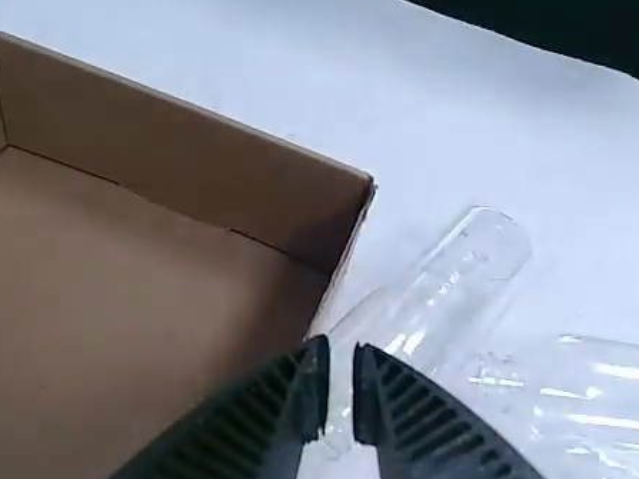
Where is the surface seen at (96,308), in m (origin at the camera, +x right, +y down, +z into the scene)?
(-0.076, 0.024, 0.229)

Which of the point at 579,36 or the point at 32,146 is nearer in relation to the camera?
the point at 32,146

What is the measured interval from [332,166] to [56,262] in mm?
105

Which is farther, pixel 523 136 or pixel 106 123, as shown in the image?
pixel 523 136

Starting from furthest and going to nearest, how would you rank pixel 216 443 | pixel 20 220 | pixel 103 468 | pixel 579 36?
1. pixel 579 36
2. pixel 20 220
3. pixel 103 468
4. pixel 216 443

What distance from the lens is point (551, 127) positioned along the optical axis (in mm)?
356

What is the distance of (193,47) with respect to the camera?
349mm

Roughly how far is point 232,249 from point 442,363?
0.092 m

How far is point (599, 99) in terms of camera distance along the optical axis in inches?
15.16

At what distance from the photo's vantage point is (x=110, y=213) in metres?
0.258

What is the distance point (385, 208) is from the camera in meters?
0.290

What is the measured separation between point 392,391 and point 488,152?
23.9 cm

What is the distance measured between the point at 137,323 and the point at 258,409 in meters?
0.126

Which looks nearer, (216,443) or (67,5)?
(216,443)

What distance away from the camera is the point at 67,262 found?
240 millimetres

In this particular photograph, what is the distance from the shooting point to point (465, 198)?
304 mm

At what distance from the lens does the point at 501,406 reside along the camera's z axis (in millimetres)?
229

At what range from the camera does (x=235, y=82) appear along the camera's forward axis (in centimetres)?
33.5

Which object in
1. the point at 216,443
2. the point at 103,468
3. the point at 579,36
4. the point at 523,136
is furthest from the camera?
the point at 579,36

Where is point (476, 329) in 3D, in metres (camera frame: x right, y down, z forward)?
(0.062, 0.036, 0.251)

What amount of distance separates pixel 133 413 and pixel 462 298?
0.434 feet

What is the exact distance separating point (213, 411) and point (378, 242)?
17.1cm

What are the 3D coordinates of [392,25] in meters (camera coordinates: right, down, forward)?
(0.045, -0.133, 0.403)
